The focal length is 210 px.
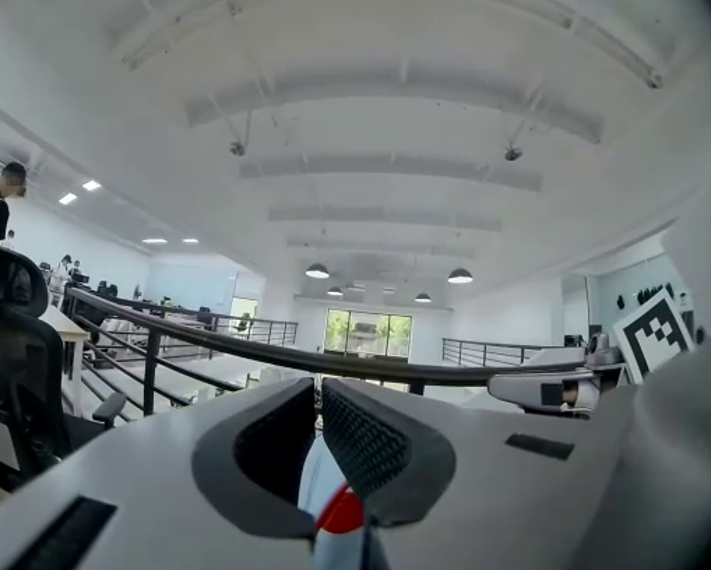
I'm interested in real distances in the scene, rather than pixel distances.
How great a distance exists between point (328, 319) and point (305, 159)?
5.725m

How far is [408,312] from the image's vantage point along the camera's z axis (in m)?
7.751

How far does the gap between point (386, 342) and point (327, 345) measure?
7.043ft

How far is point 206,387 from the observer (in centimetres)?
309.6

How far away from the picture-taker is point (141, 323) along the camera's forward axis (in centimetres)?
89.4

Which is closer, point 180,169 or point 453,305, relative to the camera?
point 180,169

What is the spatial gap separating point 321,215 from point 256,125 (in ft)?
8.651

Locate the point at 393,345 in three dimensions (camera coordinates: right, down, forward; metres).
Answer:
(1.398, 2.218, 7.629)

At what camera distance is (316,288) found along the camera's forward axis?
792.0 cm

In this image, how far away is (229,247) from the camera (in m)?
3.737

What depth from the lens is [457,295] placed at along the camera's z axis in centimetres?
769.4

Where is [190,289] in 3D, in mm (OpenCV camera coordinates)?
(-5068, 205, 5350)

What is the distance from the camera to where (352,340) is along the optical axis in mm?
7638

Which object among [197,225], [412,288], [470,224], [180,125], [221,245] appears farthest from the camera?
[412,288]

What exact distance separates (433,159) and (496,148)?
1022mm

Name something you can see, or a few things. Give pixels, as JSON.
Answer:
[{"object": "red strip", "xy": [340, 516]}]

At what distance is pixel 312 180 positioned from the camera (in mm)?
3827

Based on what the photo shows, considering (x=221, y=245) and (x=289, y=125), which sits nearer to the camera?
(x=289, y=125)
